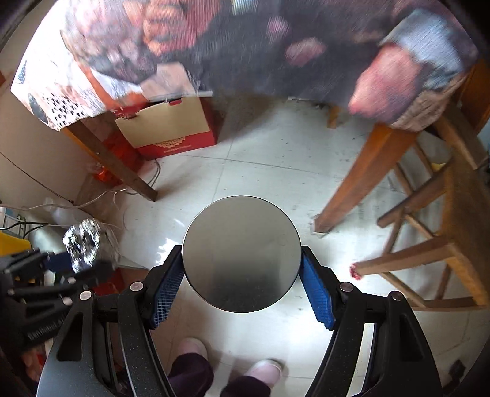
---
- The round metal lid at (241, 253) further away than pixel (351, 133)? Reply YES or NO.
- NO.
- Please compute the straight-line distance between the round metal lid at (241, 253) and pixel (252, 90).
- 5.5 in.
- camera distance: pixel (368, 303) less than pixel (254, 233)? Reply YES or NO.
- YES.
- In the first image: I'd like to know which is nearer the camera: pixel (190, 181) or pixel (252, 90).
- Pixel (252, 90).
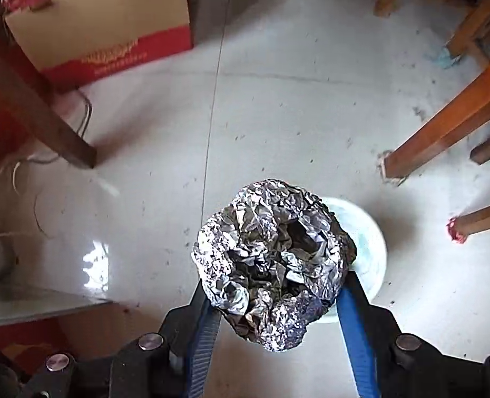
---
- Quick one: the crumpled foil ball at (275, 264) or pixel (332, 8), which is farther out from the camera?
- Pixel (332, 8).
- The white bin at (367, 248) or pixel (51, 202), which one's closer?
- The white bin at (367, 248).
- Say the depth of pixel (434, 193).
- 25.6 in.
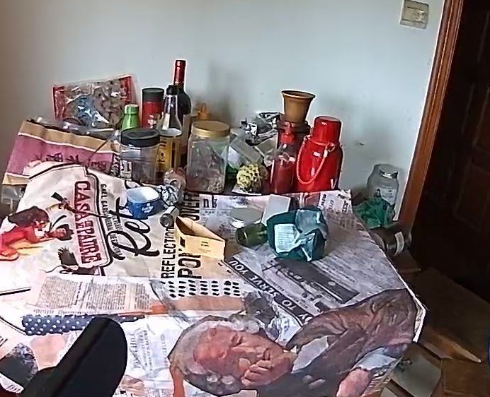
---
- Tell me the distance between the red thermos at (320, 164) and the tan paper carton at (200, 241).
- 13.9 in.
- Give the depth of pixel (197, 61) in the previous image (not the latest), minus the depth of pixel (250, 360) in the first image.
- 10.2 in.
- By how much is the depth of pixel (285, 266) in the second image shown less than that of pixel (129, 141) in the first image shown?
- 23.3 in.
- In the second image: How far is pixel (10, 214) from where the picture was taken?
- 25.0 in.
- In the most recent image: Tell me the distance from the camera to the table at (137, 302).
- 25.7 in.
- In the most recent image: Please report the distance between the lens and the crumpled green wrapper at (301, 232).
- 31.3 in.
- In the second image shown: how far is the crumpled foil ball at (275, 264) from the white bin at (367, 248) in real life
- 17.2 in.
